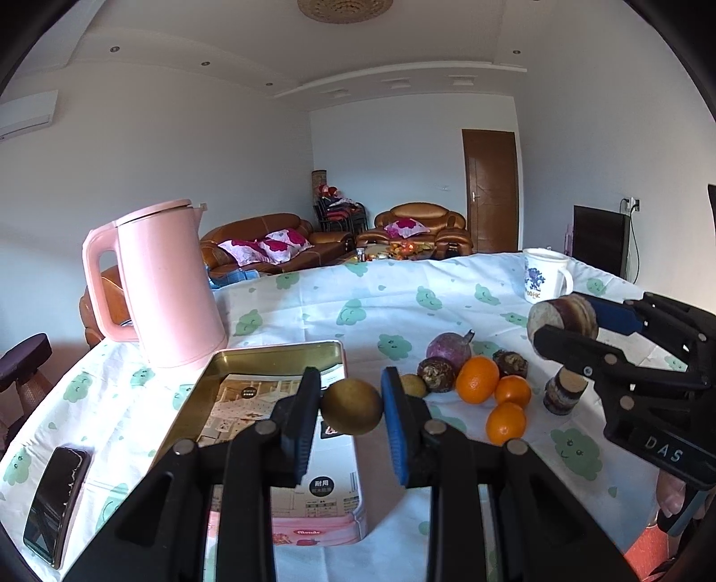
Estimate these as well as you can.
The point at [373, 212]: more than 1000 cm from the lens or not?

nope

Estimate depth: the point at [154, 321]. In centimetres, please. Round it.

29

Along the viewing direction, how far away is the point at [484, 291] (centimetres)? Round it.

50

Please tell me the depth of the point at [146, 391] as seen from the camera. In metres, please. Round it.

0.28

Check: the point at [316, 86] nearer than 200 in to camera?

yep

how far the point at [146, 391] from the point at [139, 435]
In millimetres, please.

88

